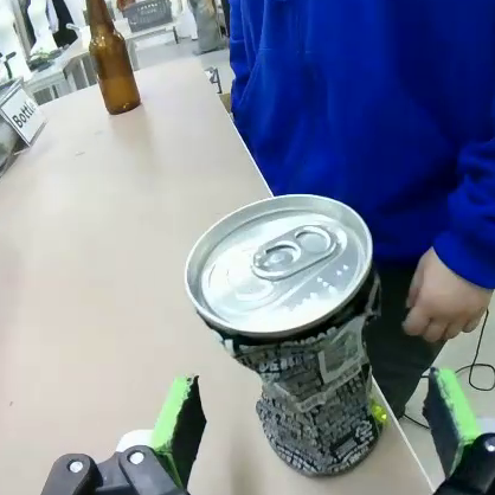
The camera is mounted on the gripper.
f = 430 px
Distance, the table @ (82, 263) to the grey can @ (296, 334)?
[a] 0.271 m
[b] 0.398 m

[a]

